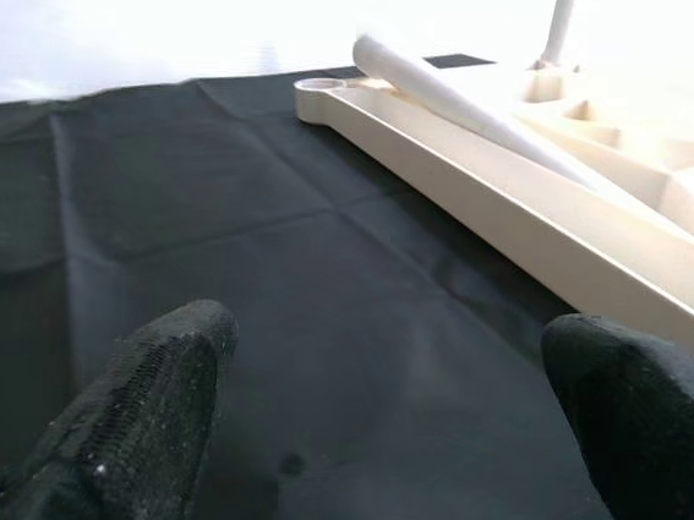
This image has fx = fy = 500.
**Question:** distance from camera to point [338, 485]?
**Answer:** 5.9 inches

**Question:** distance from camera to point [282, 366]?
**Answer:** 7.6 inches

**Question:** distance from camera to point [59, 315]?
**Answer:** 8.6 inches

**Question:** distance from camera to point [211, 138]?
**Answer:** 16.6 inches

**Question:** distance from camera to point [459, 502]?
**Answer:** 5.7 inches

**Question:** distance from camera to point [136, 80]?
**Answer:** 21.2 inches

